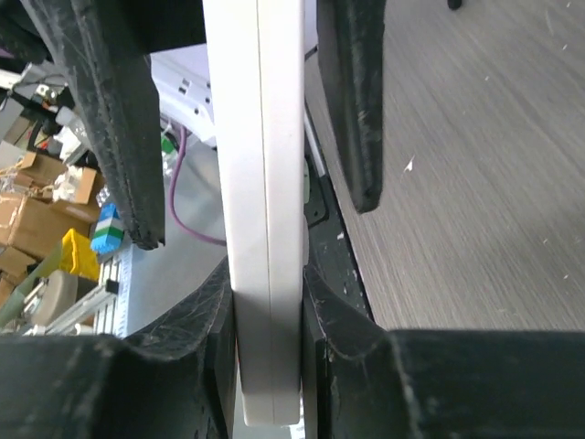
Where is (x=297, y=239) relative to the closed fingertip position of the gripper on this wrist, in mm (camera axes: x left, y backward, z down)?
(-9, 46, -12)

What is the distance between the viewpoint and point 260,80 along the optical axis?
0.084 m

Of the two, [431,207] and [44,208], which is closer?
[431,207]

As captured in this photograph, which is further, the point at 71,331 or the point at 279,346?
the point at 71,331

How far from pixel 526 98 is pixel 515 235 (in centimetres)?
15.1

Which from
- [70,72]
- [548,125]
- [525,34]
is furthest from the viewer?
[525,34]

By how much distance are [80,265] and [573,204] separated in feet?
8.427

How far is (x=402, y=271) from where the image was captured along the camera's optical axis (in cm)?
42.4

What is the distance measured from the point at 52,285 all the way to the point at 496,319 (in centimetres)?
235.2

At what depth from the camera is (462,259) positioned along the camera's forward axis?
389 mm

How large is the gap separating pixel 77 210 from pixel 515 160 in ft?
10.030

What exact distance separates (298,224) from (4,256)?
3.225 meters

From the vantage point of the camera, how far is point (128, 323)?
28.51 inches

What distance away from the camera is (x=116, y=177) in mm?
91

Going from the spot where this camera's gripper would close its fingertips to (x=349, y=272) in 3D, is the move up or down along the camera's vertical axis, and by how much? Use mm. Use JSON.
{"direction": "down", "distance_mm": 44}

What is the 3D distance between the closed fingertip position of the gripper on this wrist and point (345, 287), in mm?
323

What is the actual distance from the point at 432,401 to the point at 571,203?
1.287 ft

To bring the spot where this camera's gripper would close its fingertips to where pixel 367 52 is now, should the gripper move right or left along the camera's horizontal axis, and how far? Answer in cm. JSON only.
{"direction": "right", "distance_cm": 2.5}

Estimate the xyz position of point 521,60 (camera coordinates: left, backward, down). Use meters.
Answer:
(-0.247, -0.432, -0.171)

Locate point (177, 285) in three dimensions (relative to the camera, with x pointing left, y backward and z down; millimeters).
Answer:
(196, -668, 113)

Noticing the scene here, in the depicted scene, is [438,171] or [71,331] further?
[71,331]

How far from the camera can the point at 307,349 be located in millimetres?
103

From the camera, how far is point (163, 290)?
0.690 meters

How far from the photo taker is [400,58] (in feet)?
1.803

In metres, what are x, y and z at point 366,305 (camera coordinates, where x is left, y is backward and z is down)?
(-0.081, -0.436, 0.095)

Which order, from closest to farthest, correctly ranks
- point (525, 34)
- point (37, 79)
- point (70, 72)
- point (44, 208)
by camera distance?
point (70, 72), point (525, 34), point (37, 79), point (44, 208)

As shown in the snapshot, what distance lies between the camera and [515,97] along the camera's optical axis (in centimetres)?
41.9
